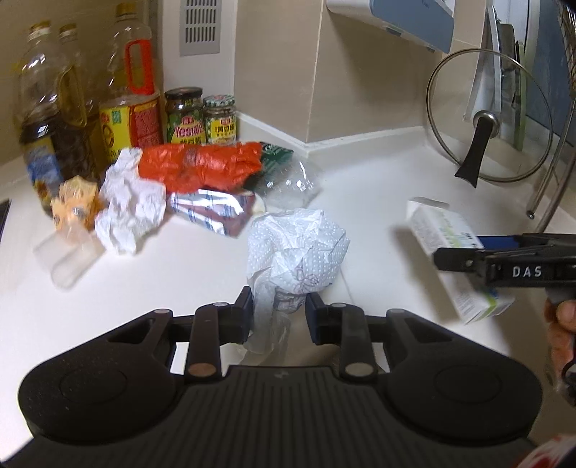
pixel (448, 72) camera range:
50.8 centimetres
depth to pixel (85, 47):
26.8 centimetres
pixel (268, 106) camera depth:
41.8 centimetres
depth at pixel (111, 288):
22.6 centimetres
more distant of pixel (466, 235) / pixel (367, 377):
pixel (466, 235)
pixel (380, 217) distance from lens:
35.4 centimetres
pixel (268, 106) / pixel (367, 377) distance:
43.6 centimetres
